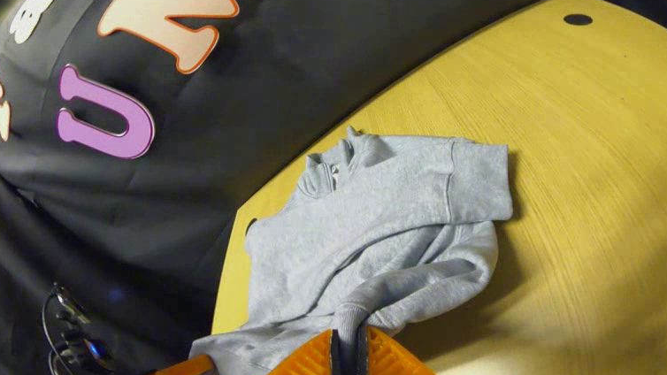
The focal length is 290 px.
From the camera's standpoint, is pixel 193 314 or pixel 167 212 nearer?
pixel 167 212

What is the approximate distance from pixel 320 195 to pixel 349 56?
1.024ft

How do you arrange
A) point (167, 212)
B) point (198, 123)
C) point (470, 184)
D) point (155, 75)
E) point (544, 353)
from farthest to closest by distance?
point (167, 212) > point (198, 123) > point (155, 75) > point (470, 184) > point (544, 353)

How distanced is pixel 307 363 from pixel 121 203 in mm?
844

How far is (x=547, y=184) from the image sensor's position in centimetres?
21.5

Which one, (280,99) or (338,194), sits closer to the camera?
(338,194)

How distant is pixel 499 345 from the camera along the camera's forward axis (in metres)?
0.17

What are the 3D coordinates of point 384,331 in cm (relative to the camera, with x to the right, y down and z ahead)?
(2.7, 8.9, 13.5)

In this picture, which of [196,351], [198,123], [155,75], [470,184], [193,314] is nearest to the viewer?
[470,184]

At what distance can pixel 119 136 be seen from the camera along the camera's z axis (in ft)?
1.80

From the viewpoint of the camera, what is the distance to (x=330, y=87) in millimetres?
558

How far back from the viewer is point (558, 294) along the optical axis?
0.16 m

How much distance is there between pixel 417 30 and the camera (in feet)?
1.45

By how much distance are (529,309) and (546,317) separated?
0.02 meters

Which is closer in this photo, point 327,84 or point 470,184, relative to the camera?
point 470,184

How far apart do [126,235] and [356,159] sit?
81.0 cm

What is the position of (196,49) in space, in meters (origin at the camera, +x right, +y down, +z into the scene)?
(-0.282, -0.327, 0.471)

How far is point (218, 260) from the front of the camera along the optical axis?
0.92m

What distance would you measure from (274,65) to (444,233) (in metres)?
0.50

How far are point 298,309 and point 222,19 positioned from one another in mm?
590

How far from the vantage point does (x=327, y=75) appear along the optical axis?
1.768ft

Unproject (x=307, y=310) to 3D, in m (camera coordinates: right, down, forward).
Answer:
(-0.034, 0.173, 0.321)

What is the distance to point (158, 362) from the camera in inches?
25.99
